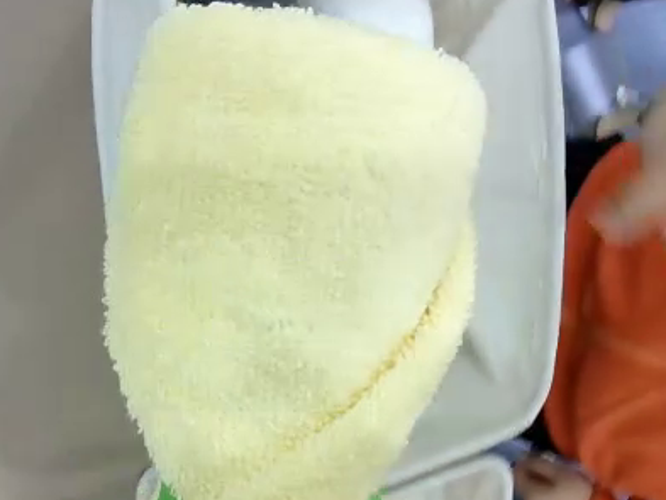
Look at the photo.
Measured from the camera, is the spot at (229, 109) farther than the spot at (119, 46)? Nope.
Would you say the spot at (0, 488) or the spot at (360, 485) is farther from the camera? It would be the spot at (0, 488).
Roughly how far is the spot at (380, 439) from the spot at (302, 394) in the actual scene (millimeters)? About 17 millimetres apart.
